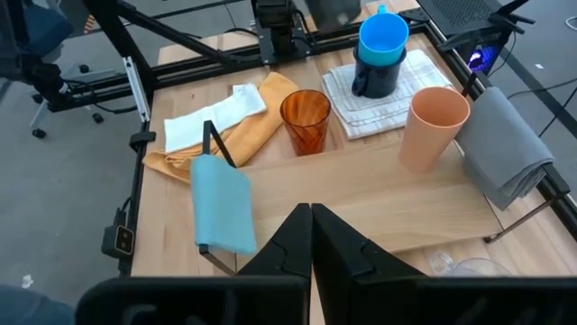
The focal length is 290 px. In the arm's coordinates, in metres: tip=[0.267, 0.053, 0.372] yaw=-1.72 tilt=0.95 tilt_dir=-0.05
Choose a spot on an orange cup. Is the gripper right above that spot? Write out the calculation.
Orange cup: pixel (439, 111)
Where the gripper would land: (328, 317)
Gap right in the image ≈ 0.187 m
Gap up in the image ≈ 0.264 m
Image right, in the arm's axes = (cos(yaw), sin(yaw)) = (cos(-1.72), sin(-1.72)) = (-0.149, -0.989)
Image up, in the arm's axes = (-sin(yaw), cos(yaw)) = (0.989, -0.149)
Move = gap right × image right + gap up × image up = 0.187 × (-0.149, -0.989) + 0.264 × (0.989, -0.149) = (0.233, -0.224) m
Target = tip + move = (0.267, 0.053) + (0.233, -0.224) = (0.500, -0.171) m
Distance to move = √(0.233² + (-0.224)²) = 0.323 m
Lined up (within 0.02 m)? 0.323 ≥ 0.02, so no
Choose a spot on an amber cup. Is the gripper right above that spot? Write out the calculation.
Amber cup: pixel (305, 107)
Where the gripper would land: (328, 317)
Gap right in the image ≈ -0.016 m
Gap up in the image ≈ 0.337 m
Image right, in the arm's axes = (cos(yaw), sin(yaw)) = (cos(-1.72), sin(-1.72)) = (-0.149, -0.989)
Image up, in the arm's axes = (-sin(yaw), cos(yaw)) = (0.989, -0.149)
Move = gap right × image right + gap up × image up = -0.016 × (-0.149, -0.989) + 0.337 × (0.989, -0.149) = (0.336, -0.034) m
Target = tip + move = (0.267, 0.053) + (0.336, -0.034) = (0.603, 0.019) m
Distance to move = √(0.336² + (-0.034)²) = 0.338 m
Lined up (within 0.02 m)? 0.338 ≥ 0.02, so no
